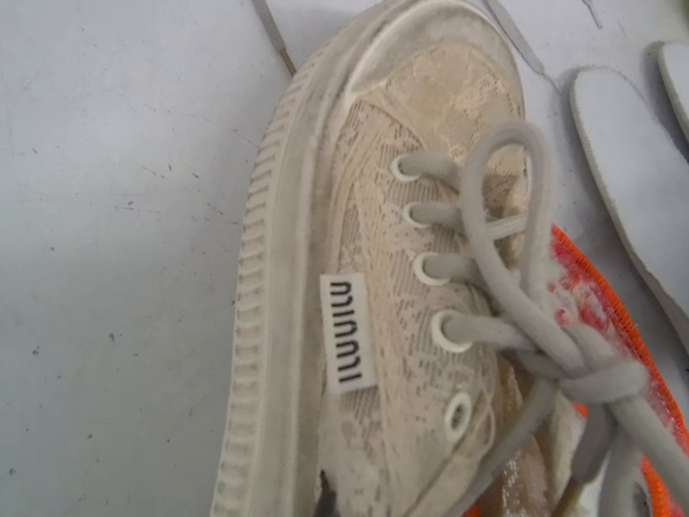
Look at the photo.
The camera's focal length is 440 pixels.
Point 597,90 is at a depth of 27.7 cm.
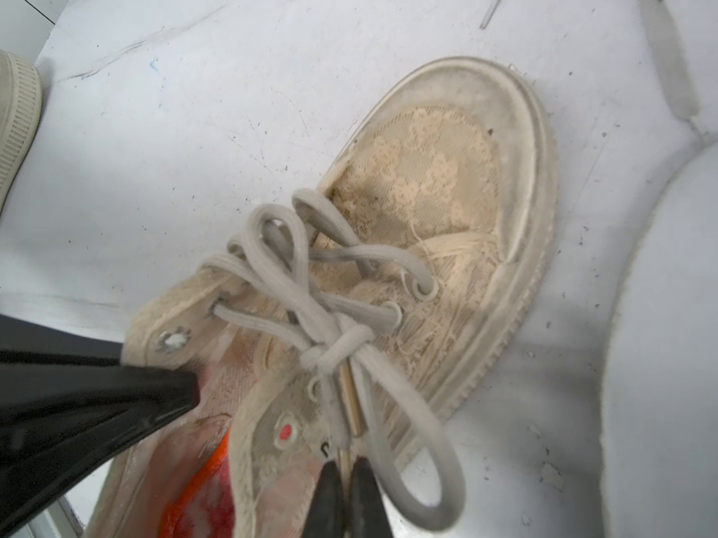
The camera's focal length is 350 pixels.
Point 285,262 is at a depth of 10.6 cm.
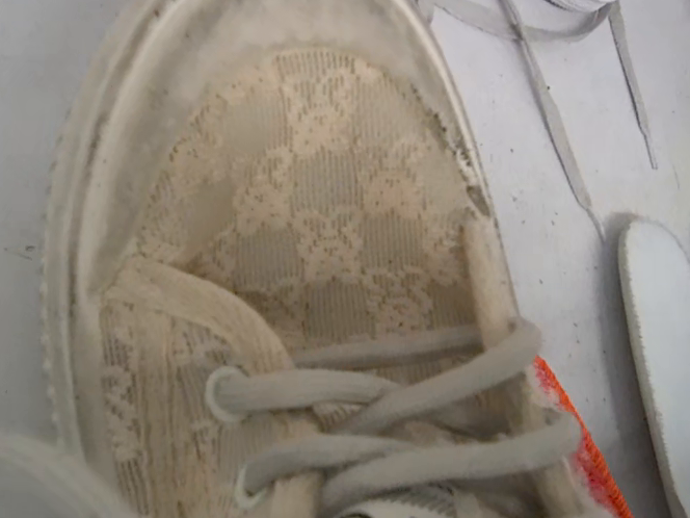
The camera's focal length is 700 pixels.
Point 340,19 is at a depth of 14.8 cm.
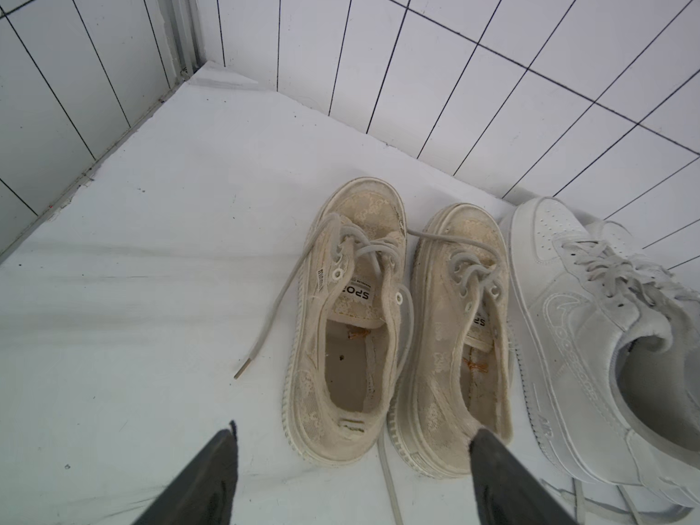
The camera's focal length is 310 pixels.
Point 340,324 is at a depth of 26.4 cm.
